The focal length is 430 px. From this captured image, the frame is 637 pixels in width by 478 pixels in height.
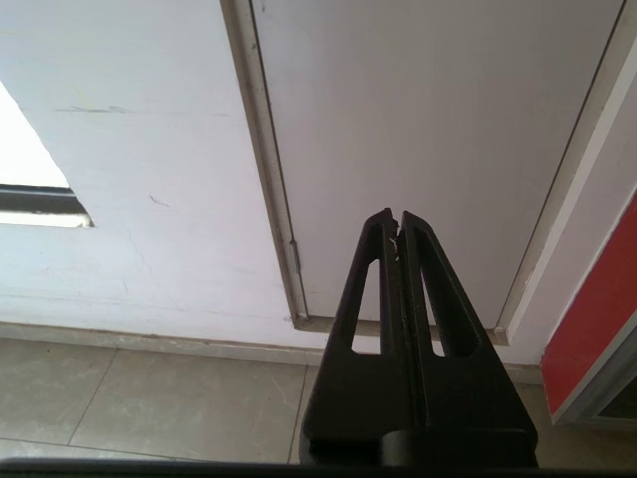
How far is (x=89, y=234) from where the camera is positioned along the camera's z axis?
3.312ft

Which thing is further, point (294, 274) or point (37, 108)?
point (294, 274)

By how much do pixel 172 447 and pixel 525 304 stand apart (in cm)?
96.3

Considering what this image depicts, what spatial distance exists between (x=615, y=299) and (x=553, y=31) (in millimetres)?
470

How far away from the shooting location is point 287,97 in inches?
28.35

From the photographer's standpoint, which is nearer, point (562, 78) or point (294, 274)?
point (562, 78)

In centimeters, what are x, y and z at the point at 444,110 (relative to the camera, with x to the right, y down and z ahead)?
(20.5, -21.0, 68.4)

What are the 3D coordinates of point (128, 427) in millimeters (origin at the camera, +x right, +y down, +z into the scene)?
(-511, 509, 1205)

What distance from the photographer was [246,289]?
107.2 cm

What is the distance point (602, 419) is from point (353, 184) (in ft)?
2.521

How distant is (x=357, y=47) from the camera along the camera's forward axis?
64.1 centimetres

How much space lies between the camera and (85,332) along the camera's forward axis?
134.0cm

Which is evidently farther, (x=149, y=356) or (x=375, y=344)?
(x=149, y=356)

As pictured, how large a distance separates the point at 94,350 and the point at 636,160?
4.845 ft

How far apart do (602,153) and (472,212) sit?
24.7cm

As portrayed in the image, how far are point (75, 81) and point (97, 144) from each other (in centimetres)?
12.0

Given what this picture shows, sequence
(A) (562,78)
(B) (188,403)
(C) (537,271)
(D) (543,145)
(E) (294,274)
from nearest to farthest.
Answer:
(A) (562,78) → (D) (543,145) → (C) (537,271) → (E) (294,274) → (B) (188,403)

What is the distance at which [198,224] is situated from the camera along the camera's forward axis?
928 mm

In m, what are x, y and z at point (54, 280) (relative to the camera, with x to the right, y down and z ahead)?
(-0.680, 0.108, 1.176)

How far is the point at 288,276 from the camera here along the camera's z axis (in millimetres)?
1049

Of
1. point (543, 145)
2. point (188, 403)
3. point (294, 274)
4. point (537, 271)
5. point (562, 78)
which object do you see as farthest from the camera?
point (188, 403)

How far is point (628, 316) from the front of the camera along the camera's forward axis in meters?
0.676

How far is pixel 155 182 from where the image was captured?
2.829 feet
